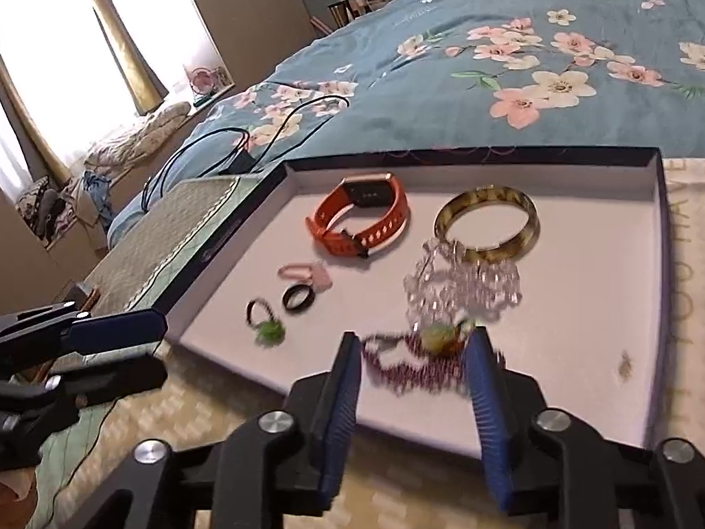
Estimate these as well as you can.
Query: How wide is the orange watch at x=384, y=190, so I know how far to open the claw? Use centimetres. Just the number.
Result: 6.7
